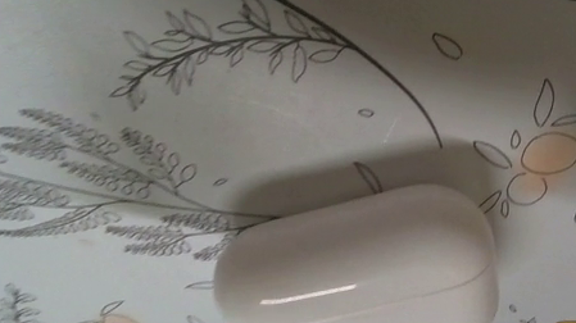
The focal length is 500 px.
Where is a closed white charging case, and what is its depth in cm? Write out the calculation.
Position in the image: (357, 280)
Opposite edges: (219, 310), (495, 256)
Apparent size = sqrt((495 - 219)^2 + (310 - 256)^2) = 281 px
Physical size ≈ 5.8 cm
Depth = focal length * physical size / apparent size = 500 * 5.8 / 281 = 10.3 cm
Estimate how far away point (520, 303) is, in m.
0.135
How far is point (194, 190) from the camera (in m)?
0.107
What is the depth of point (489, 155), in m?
0.105
